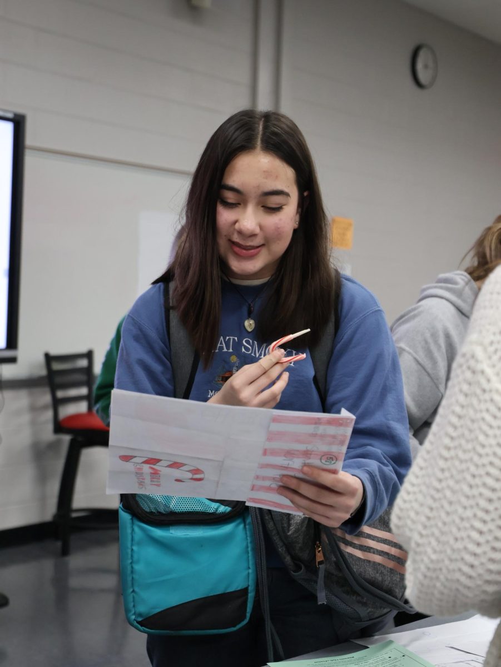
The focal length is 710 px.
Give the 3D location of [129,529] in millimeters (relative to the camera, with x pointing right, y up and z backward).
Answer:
(-199, -323, -1171)

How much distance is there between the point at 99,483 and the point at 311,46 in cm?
321

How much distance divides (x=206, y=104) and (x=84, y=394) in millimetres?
1938

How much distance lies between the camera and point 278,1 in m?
4.68

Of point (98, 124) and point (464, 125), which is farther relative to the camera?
point (464, 125)

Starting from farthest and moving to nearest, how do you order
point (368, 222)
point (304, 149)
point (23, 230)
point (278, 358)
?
point (368, 222) → point (23, 230) → point (304, 149) → point (278, 358)

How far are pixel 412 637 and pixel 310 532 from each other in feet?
0.78

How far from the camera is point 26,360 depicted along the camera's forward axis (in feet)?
12.4

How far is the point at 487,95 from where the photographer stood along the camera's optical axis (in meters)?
6.18

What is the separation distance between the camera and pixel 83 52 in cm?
387

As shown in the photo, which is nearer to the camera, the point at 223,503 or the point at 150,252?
the point at 223,503

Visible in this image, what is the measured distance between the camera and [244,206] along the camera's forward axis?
1.24 m

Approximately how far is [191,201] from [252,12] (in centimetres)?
378

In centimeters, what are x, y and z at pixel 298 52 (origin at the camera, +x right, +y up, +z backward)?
(33, 190, -480)

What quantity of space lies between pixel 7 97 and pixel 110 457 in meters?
3.13

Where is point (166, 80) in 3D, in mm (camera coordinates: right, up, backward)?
(-498, 1499, -4215)

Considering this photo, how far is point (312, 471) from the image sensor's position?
0.97m

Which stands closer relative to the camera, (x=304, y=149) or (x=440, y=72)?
(x=304, y=149)

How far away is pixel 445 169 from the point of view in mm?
5902

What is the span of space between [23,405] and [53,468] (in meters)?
0.40

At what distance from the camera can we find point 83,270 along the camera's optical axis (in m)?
3.96

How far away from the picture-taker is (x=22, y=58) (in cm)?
365

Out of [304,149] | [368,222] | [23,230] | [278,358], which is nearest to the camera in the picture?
[278,358]
